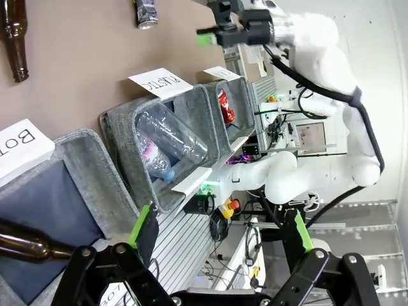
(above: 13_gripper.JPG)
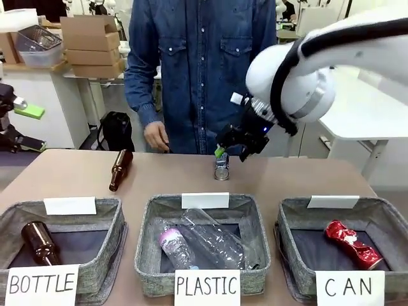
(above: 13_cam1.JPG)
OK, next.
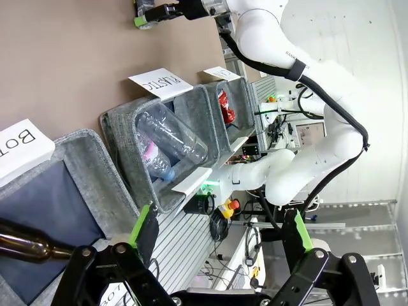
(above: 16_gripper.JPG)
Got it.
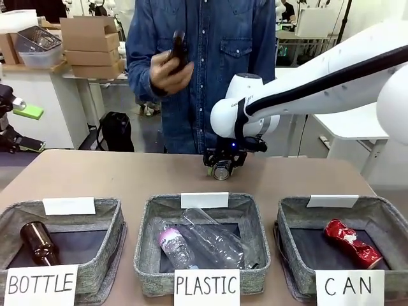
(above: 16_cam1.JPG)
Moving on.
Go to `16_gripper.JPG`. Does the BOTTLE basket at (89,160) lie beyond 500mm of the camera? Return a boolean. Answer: false
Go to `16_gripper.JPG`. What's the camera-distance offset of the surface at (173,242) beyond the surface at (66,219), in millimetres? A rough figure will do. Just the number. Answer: 472
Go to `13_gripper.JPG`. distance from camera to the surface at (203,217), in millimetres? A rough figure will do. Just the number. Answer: 1020
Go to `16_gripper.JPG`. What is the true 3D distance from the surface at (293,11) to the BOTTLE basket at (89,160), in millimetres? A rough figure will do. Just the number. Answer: 3239
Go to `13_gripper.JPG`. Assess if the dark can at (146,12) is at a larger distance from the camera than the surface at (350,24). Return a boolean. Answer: false
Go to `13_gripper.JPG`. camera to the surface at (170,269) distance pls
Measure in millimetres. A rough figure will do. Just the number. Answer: 787
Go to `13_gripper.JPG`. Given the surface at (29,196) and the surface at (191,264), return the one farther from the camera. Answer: surface at (191,264)
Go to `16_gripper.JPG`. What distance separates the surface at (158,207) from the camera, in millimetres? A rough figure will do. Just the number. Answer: 436
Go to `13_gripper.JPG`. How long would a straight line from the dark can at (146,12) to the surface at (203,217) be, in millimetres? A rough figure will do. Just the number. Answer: 841
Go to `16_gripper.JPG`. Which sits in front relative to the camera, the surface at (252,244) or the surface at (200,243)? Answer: surface at (200,243)
